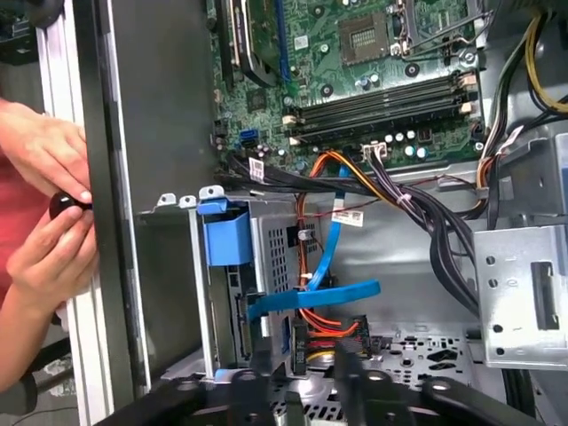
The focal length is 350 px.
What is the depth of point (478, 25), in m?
0.269
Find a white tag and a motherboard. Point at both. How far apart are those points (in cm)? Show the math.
White tag: at (351, 217), depth ≈ 27.9 cm
Motherboard: at (316, 75), depth ≈ 33.1 cm
Difference across the image ≈ 13.6 cm
Depth difference = 33.1 − 27.9 = 5.2 cm
Distance = √(difference across the image² + depth difference²) = √(13.6² + 5.2²) = 14.6 cm
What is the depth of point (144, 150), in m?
0.249
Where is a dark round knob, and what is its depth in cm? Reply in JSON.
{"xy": [62, 200], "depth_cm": 42.0}
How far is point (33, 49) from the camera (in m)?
1.671
